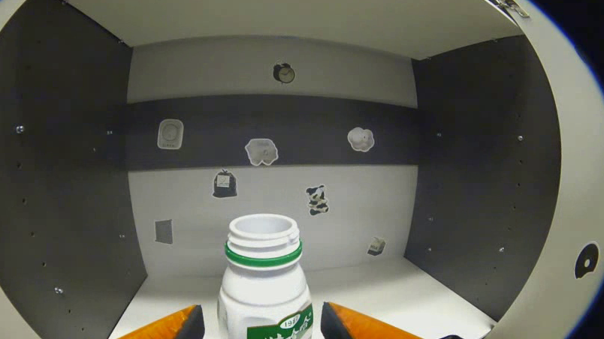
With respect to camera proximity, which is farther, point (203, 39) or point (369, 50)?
point (369, 50)

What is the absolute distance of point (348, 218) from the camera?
0.39 metres

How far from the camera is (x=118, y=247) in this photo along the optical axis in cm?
23.4

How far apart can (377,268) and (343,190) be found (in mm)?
188

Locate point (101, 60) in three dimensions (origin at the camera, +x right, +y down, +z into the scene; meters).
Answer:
(-0.234, -0.167, 0.190)

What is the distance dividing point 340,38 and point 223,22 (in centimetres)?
18.1

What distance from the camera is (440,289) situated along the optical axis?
30.7 cm

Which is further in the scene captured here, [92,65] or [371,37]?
[371,37]

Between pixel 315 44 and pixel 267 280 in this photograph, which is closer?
pixel 267 280

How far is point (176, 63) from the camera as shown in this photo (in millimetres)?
295

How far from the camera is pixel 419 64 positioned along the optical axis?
37.6cm

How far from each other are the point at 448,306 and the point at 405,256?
180 millimetres

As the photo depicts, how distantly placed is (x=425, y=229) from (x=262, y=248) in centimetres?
38.7

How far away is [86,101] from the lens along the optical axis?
17.5 cm

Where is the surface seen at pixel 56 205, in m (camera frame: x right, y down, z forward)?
(-0.211, 0.028, 0.124)

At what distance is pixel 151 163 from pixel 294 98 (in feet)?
0.78

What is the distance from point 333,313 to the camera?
0.12 m

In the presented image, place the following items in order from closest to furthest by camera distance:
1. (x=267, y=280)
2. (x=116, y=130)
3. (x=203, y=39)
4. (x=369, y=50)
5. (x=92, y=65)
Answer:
(x=267, y=280) < (x=92, y=65) < (x=116, y=130) < (x=203, y=39) < (x=369, y=50)

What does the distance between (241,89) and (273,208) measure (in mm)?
207

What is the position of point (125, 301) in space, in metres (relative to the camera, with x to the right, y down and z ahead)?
(-0.234, 0.201, 0.211)

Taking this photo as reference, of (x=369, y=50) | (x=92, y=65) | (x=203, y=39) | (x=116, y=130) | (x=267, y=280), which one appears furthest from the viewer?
(x=369, y=50)

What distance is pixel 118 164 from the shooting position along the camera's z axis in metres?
0.26

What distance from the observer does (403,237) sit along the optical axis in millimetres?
432
